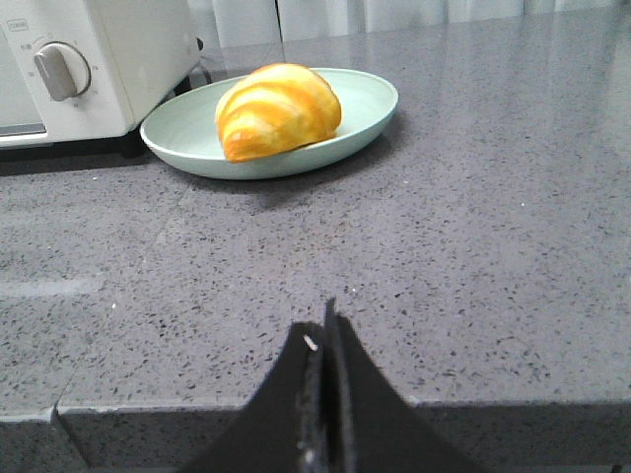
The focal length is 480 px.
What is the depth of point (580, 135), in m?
0.335
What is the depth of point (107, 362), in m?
0.204
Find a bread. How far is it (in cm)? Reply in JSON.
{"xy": [277, 108], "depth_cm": 28.2}
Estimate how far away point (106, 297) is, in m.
0.241
